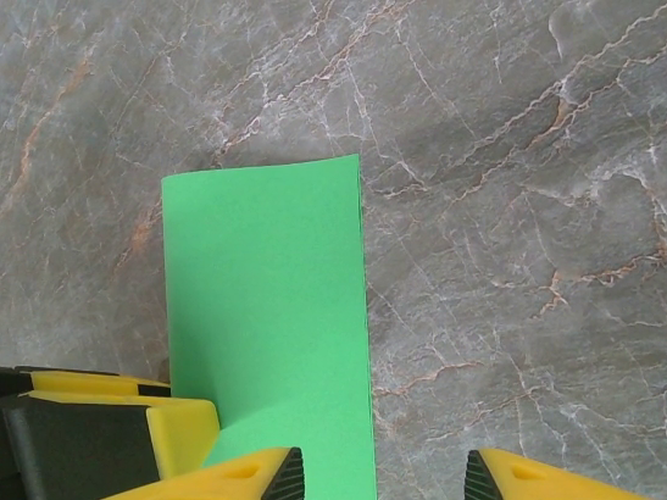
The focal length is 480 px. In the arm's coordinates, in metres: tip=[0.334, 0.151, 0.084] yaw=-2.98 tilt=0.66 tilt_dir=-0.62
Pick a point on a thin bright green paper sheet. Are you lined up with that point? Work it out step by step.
Thin bright green paper sheet: at (265, 255)
Going straight down, the gripper lands at: (488, 396)
Error right in the picture ~ -0.089 m
Error up in the picture ~ 0.048 m
Picture right, in the arm's axes = (cos(yaw), sin(yaw)) = (cos(-2.98), sin(-2.98)) = (-0.987, -0.161)
Picture up, in the arm's axes = (-sin(yaw), cos(yaw)) = (0.161, -0.987)
Move = error right * picture right + error up * picture up = -0.089 * (-0.987, -0.161) + 0.048 * (0.161, -0.987) = (0.096, -0.033) m
Goal = tip + move = (0.334, 0.151) + (0.096, -0.033) = (0.430, 0.118) m
Distance to move = sqrt(0.096**2 + (-0.033)**2) = 0.102 m
Lined up (within 0.02 m)? 0.102 >= 0.02, so no
